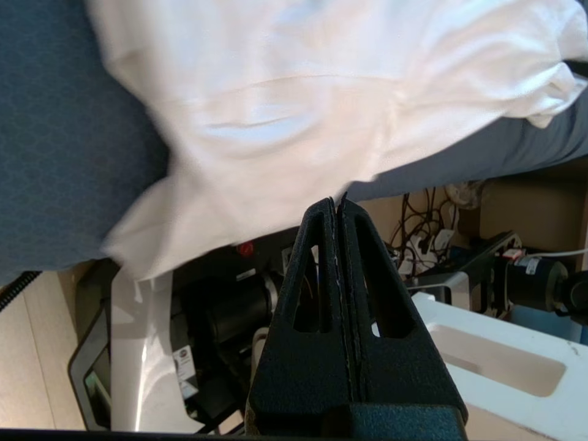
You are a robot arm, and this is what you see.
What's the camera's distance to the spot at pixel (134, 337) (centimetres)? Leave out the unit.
55.6
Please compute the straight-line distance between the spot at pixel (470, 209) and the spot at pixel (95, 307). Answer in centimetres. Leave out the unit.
142.1
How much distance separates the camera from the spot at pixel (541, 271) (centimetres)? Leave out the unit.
61.0
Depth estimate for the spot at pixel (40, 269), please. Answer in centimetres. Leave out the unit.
22.8
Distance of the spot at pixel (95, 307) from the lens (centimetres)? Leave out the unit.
64.9
